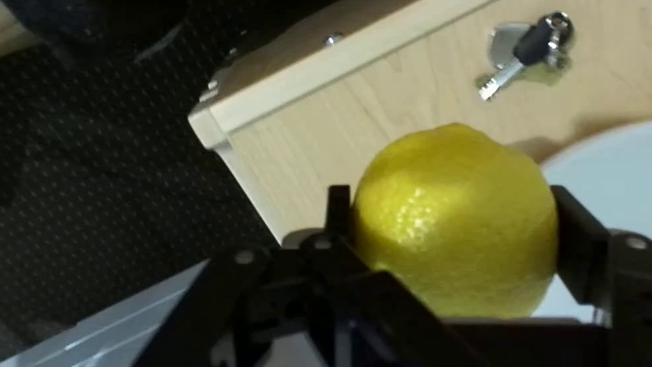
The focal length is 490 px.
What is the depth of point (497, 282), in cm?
13.4
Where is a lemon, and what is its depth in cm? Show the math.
Location: (455, 211)
Edges: (354, 218), (557, 222)
Apparent size = √((557 - 354)² + (222 - 218)²) = 203 px
Real size ≈ 5.9 cm
Depth = focal length × real size / apparent size = 490 × 5.9 / 203 = 14.2 cm
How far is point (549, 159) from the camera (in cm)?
30.7
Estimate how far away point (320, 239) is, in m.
0.12
